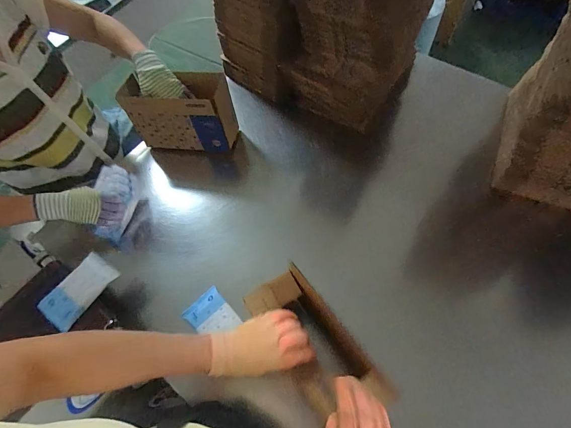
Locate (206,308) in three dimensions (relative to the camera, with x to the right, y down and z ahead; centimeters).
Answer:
(-16.7, 19.9, 68.3)

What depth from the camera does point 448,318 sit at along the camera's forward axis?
0.940 m

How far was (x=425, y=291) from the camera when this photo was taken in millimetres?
931

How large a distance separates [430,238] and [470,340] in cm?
31.0

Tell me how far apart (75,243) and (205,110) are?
48.6cm

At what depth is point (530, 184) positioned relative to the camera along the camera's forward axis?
2.356 ft

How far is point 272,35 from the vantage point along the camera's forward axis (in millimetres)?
825

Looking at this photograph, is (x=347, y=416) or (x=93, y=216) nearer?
(x=347, y=416)

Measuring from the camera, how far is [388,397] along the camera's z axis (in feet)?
1.444

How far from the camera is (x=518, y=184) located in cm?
73.8

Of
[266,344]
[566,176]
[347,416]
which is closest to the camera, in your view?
[347,416]

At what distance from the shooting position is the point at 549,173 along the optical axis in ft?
2.225

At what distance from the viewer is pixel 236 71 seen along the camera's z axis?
0.959 metres

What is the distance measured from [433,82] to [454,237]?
50.9 centimetres

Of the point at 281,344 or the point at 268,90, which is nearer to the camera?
the point at 281,344

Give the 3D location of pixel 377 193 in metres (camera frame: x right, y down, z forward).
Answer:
(0.267, -0.061, 0.940)

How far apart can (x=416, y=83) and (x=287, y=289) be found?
35.55 inches

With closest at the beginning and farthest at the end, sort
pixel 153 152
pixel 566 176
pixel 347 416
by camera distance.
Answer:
pixel 347 416
pixel 566 176
pixel 153 152

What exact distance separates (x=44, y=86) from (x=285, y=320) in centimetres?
75.0

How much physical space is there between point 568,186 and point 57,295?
1045 mm

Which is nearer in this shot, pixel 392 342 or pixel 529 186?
pixel 529 186

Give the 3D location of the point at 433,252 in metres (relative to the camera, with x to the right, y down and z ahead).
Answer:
(0.419, 0.109, 0.918)

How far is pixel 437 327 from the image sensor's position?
95.7 cm
